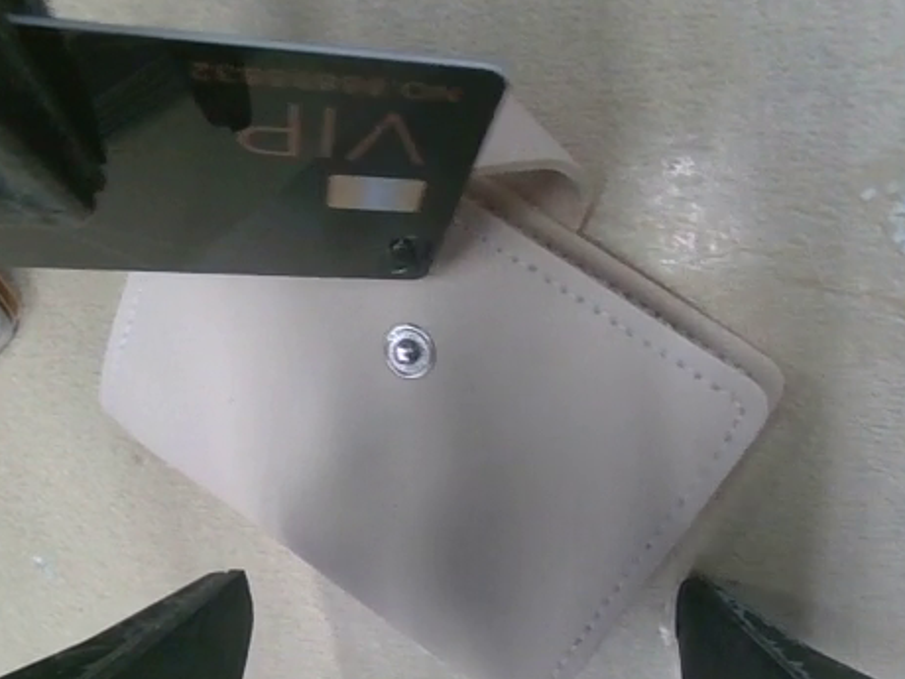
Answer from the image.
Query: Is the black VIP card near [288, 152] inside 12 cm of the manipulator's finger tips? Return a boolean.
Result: true
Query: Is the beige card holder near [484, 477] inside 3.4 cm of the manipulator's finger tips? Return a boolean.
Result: true
